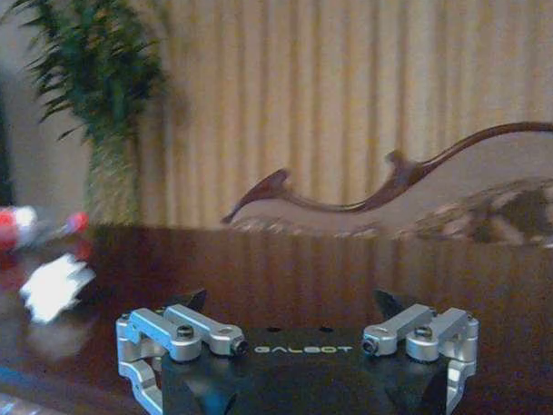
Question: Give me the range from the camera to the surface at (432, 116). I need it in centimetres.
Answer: 203.3 centimetres.

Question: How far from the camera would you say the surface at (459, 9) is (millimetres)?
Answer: 1958 millimetres.

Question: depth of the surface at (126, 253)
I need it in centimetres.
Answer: 49.3 centimetres.

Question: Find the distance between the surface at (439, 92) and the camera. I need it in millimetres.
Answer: 2027 millimetres.

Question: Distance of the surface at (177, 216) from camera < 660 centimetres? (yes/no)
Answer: Yes.

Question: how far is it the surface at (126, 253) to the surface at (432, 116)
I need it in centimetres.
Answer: 198.1 centimetres.

